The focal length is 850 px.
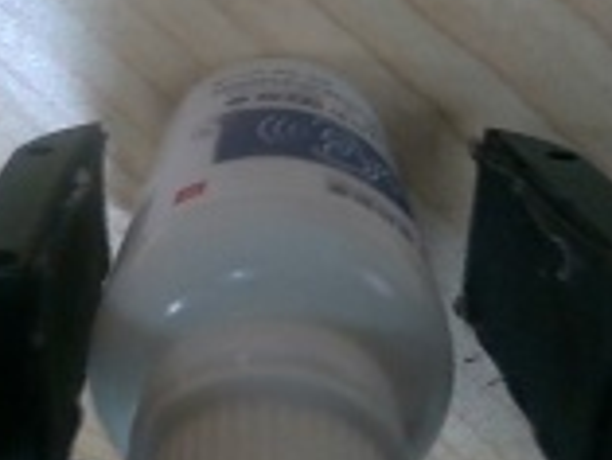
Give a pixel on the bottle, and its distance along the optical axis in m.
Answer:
(278, 274), 0.067 m

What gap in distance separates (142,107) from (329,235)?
52mm

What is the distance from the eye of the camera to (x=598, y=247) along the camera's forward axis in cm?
7.6

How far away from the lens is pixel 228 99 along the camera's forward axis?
84mm

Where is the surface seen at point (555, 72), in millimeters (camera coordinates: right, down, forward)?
(31, -20, 111)

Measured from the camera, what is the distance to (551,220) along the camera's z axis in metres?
0.082

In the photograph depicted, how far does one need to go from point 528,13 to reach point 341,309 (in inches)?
2.27

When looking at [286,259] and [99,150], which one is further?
[99,150]

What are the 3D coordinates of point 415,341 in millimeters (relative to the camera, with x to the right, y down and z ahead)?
(8, 9, 70)

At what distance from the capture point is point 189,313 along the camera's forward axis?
0.068 meters

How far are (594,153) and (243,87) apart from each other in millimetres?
53

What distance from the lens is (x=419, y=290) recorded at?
71 mm

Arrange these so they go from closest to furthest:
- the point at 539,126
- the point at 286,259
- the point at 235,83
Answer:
the point at 286,259
the point at 235,83
the point at 539,126

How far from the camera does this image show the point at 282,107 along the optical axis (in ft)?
0.269

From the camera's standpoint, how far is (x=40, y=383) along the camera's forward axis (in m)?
0.071

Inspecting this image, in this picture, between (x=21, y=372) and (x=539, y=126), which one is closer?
(x=21, y=372)

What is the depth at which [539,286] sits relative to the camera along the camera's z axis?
84mm

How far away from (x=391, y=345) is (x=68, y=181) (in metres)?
0.034
